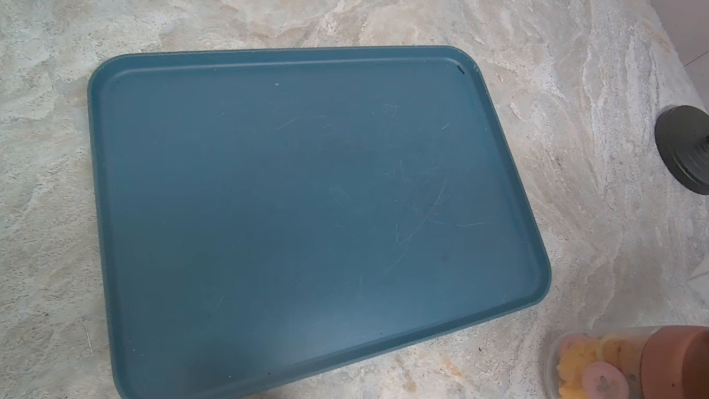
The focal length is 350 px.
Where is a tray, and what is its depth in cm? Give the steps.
Pixel: (309, 203)
Edges: (99, 240), (528, 199)
Apparent size = sqrt((528 - 99)^2 + (240 - 199)^2) = 431 px
Physical size ≈ 37.9 cm
Depth = focal length * physical size / apparent size = 350 * 37.9 / 431 = 30.8 cm
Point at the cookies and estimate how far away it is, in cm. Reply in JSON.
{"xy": [603, 385], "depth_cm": 27.5}
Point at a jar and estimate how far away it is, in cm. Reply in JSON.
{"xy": [609, 339], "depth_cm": 28.5}
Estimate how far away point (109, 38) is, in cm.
29.4
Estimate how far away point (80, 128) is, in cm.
26.9
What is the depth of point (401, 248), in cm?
30.5
